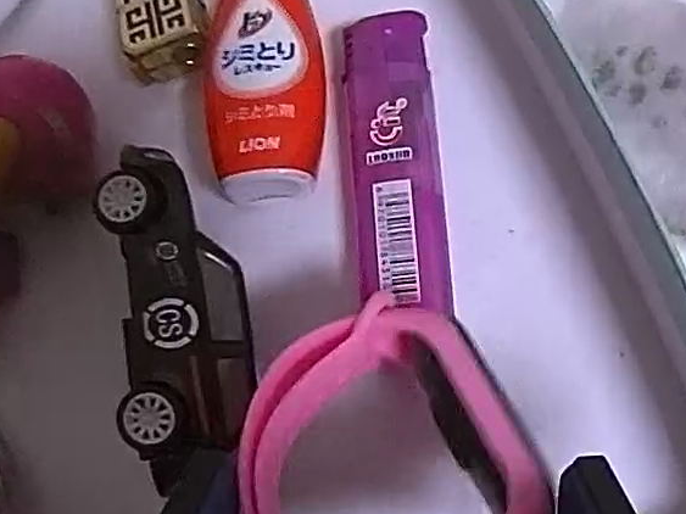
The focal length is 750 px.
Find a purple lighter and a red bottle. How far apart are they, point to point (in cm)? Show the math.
Purple lighter: at (397, 171), depth ≈ 15.7 cm
Red bottle: at (262, 72), depth ≈ 15.7 cm
Difference in the image plane ≈ 3.7 cm
Depth difference = 15.7 − 15.7 = 0.0 cm
Straight-line distance = √(difference in the image plane² + depth difference²) = √(3.7² + 0.0²) = 3.7 cm
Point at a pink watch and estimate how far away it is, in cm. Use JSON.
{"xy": [390, 487], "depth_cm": 15.6}
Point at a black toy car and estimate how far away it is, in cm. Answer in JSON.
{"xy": [183, 316], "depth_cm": 14.0}
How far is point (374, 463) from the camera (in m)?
0.158
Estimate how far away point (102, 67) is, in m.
0.187
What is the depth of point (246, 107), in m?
0.156
